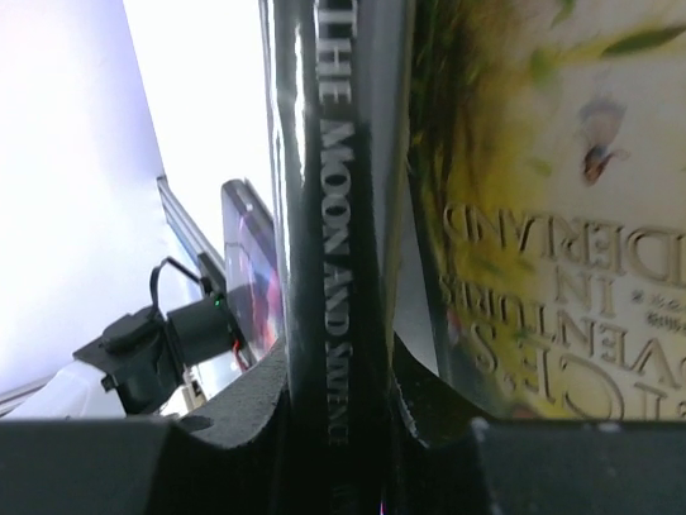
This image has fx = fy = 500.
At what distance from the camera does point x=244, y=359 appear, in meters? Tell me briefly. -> Point x=244, y=359 lies at roughly 0.520 meters from the camera.
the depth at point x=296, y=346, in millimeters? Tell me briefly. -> Relative to the camera, point x=296, y=346 sits at a depth of 81 millimeters.
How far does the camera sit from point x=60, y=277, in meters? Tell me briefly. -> From the viewpoint of this photo, point x=60, y=277 is 0.729 meters away.
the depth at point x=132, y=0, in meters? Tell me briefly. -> The camera sees point x=132, y=0 at a depth of 0.500 meters.
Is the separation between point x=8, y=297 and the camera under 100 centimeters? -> yes
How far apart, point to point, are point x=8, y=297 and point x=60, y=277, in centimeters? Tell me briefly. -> The 3D distance between point x=8, y=297 and point x=60, y=277 comes to 7.1 centimeters.
